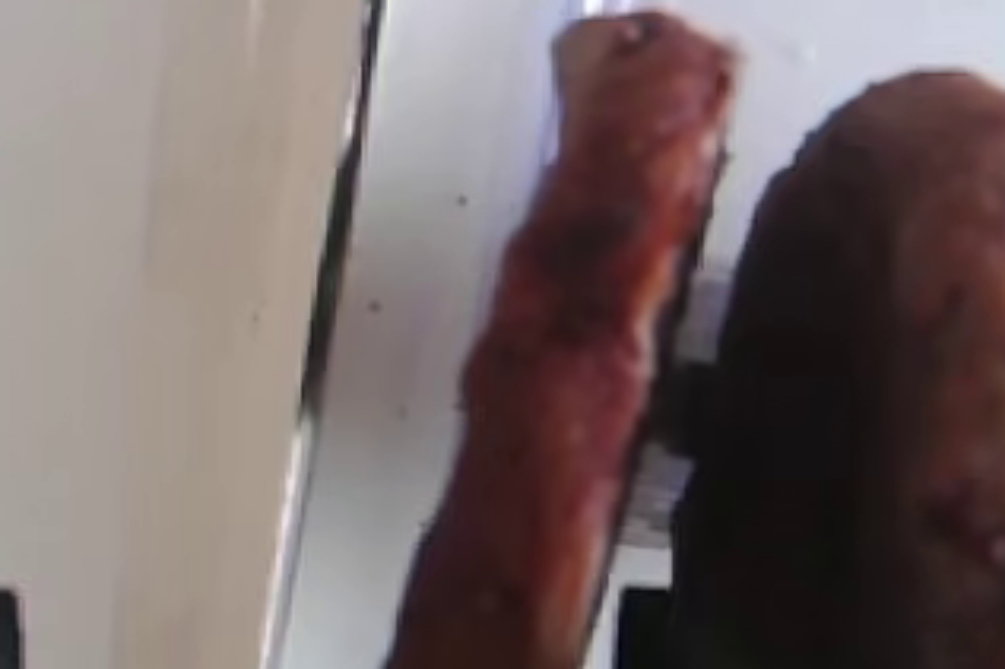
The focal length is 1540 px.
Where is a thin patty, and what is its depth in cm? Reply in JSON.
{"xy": [540, 474], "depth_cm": 10.7}
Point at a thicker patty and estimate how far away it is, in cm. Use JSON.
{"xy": [946, 454], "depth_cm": 10.5}
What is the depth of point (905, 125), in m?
0.130
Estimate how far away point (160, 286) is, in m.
0.195
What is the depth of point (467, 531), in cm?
10.8
